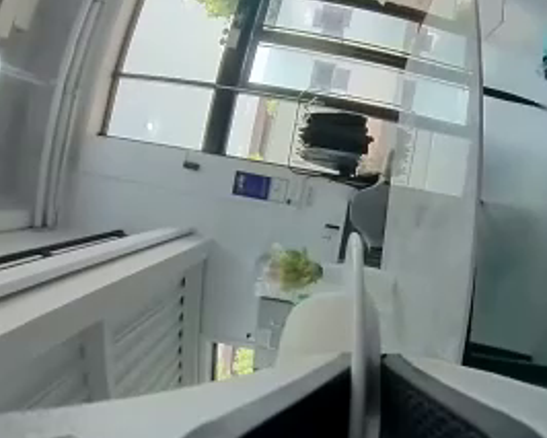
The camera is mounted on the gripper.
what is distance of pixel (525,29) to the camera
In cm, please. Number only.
118.0
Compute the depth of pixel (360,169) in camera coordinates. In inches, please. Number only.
148.5
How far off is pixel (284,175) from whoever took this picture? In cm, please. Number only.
379.9
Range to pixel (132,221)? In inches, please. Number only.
169.4
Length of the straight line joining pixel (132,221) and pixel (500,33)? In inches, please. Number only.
178.9
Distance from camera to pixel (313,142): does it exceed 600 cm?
no
